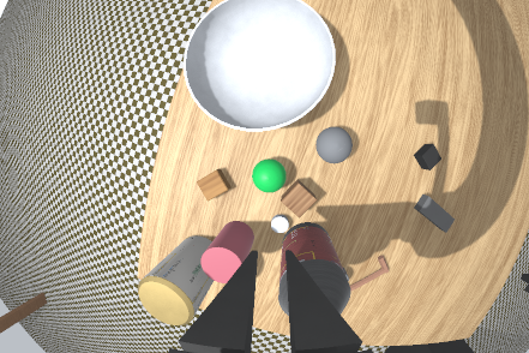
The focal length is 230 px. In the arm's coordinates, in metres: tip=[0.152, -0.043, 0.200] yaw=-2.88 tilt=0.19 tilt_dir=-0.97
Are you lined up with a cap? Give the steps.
Cap: at (280, 223)
Spot straight below the gripper: (278, 211)
Offset right in the picture ~ 0.004 m
Offset up in the picture ~ -0.013 m
Picture right, in the arm's axes = (cos(yaw), sin(yaw)) = (cos(-2.88), sin(-2.88)) = (-0.966, -0.259)
Picture up, in the arm's axes = (-sin(yaw), cos(yaw)) = (0.259, -0.966)
Move = offset right * picture right + offset up * picture up = 0.004 * (-0.966, -0.259) + (-0.013) * (0.259, -0.966) = (-0.007, 0.012) m
New position = tip + move = (0.152, -0.043) + (-0.007, 0.012) = (0.145, -0.031) m
Length of the move = sqrt((-0.007)**2 + 0.012**2) = 0.014 m
Lined up (within 0.02 m)? 0.014 < 0.02, so yes
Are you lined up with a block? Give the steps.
Block: at (299, 198)
Spot straight below the gripper: (278, 211)
Offset right in the picture ~ 0.025 m
Offset up in the picture ~ 0.024 m
Picture right, in the arm's axes = (cos(yaw), sin(yaw)) = (cos(-2.88), sin(-2.88)) = (-0.966, -0.259)
Picture up, in the arm's axes = (-sin(yaw), cos(yaw)) = (0.259, -0.966)
Move = offset right * picture right + offset up * picture up = 0.025 * (-0.966, -0.259) + 0.024 * (0.259, -0.966) = (-0.018, -0.030) m
New position = tip + move = (0.152, -0.043) + (-0.018, -0.030) = (0.134, -0.073) m
Length of the move = sqrt((-0.018)**2 + (-0.030)**2) = 0.035 m
Lined up (within 0.02 m)? 0.035 >= 0.02, so no
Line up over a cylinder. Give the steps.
Cylinder: at (228, 251)
Spot straight below the gripper: (278, 211)
Offset right in the picture ~ -0.044 m
Offset up in the picture ~ -0.019 m
Picture right, in the arm's axes = (cos(yaw), sin(yaw)) = (cos(-2.88), sin(-2.88)) = (-0.966, -0.259)
Picture up, in the arm's axes = (-sin(yaw), cos(yaw)) = (0.259, -0.966)
Move = offset right * picture right + offset up * picture up = -0.044 * (-0.966, -0.259) + (-0.019) * (0.259, -0.966) = (0.038, 0.030) m
New position = tip + move = (0.152, -0.043) + (0.038, 0.030) = (0.190, -0.013) m
Length of the move = sqrt(0.038**2 + 0.030**2) = 0.048 m
Lined up to begin with (within 0.02 m)? 0.048 >= 0.02, so no
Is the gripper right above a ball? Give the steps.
Ball: at (269, 175)
Spot straight below the gripper: (278, 211)
Offset right in the picture ~ -0.008 m
Offset up in the picture ~ 0.052 m
Picture right, in the arm's axes = (cos(yaw), sin(yaw)) = (cos(-2.88), sin(-2.88)) = (-0.966, -0.259)
Picture up, in the arm's axes = (-sin(yaw), cos(yaw)) = (0.259, -0.966)
Move = offset right * picture right + offset up * picture up = -0.008 * (-0.966, -0.259) + 0.052 * (0.259, -0.966) = (0.021, -0.048) m
New position = tip + move = (0.152, -0.043) + (0.021, -0.048) = (0.173, -0.091) m
Length of the move = sqrt(0.021**2 + (-0.048)**2) = 0.052 m
Lined up (within 0.02 m)? 0.052 >= 0.02, so no
